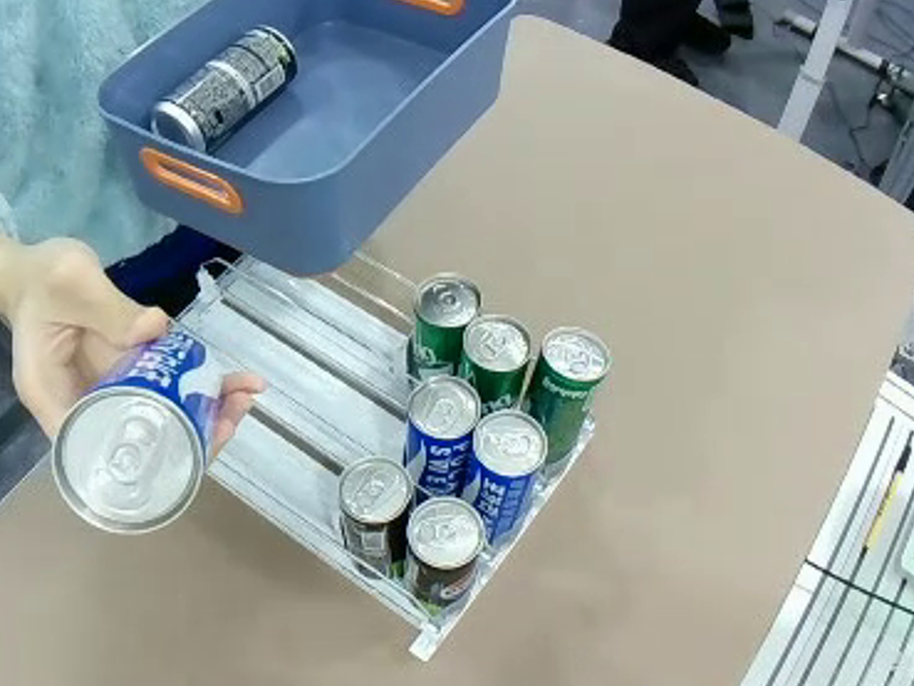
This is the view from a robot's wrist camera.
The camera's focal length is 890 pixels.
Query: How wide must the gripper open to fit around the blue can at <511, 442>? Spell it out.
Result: forty-four millimetres
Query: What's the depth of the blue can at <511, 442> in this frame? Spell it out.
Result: six hundred one millimetres
